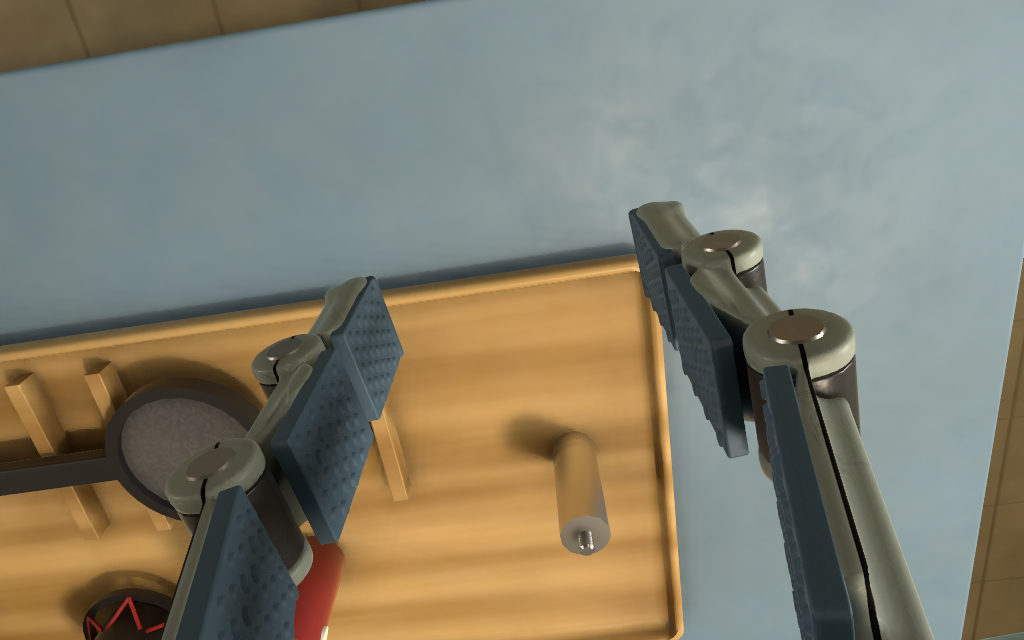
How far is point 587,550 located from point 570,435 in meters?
0.089

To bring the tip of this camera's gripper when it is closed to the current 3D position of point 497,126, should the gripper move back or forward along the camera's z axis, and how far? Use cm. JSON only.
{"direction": "forward", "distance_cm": 20.8}

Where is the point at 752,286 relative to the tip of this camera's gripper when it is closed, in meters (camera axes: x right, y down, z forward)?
(0.048, -0.006, -0.030)

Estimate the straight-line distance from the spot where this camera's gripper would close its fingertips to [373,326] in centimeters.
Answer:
3.5

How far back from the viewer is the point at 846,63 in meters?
0.365

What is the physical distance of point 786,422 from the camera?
0.299ft

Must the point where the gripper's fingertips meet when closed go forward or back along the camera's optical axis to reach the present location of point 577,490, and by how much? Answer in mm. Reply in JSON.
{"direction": "forward", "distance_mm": 231}

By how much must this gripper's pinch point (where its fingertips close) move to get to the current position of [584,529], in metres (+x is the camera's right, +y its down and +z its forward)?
(0.040, 0.115, 0.215)

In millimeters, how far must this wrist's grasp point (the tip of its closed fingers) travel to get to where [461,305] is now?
248

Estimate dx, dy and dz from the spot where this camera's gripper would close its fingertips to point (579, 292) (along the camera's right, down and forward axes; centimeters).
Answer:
(4.0, -1.5, 24.2)

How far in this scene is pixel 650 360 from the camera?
1.401ft

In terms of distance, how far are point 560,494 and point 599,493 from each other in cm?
2.2

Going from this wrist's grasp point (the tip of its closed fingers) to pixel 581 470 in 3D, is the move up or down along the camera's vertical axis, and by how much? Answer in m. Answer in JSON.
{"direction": "down", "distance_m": 0.089}

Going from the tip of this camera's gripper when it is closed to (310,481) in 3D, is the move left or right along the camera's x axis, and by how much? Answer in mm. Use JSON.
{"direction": "left", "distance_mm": 35}

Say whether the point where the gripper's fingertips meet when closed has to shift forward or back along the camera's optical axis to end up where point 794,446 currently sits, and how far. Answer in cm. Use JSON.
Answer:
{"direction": "back", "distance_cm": 8.4}

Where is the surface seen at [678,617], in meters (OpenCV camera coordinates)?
(0.118, 0.212, 0.504)

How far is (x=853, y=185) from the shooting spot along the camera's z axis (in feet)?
1.286

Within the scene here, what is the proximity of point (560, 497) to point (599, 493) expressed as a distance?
0.073ft

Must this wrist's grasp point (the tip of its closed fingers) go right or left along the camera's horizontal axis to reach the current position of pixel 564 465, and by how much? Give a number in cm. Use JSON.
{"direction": "right", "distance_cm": 3.2}

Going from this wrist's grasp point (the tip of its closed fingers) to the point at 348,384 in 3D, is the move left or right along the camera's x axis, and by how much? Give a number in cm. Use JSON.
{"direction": "left", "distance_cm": 3.5}
